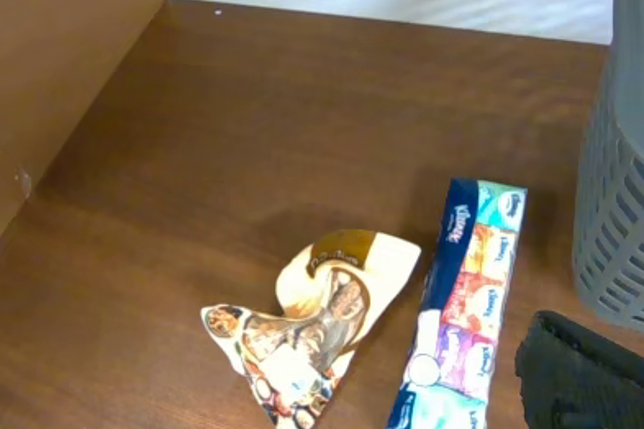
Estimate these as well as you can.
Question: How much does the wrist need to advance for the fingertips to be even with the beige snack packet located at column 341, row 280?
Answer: ~13.6 inches

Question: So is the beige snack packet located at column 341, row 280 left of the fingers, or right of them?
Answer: right

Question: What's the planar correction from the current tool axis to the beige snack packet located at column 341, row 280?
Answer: right by 3.4 inches and down by 10.4 inches

